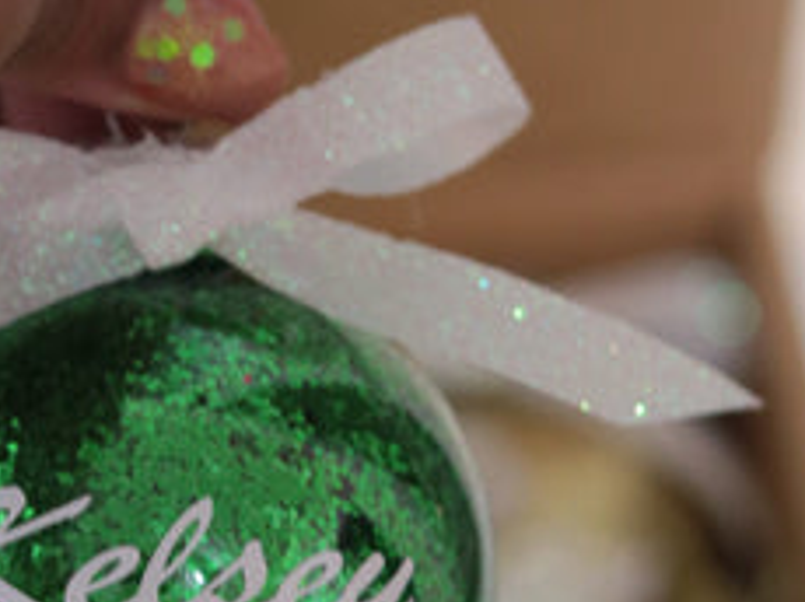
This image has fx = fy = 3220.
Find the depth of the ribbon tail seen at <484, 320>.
It's roughly 40.3 centimetres from the lens.
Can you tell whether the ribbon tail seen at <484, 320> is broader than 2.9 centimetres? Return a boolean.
False
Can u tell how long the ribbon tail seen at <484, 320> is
Around 6.8 centimetres, longest side.
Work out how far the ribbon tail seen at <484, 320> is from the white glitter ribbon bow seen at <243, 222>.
About 3.3 centimetres.
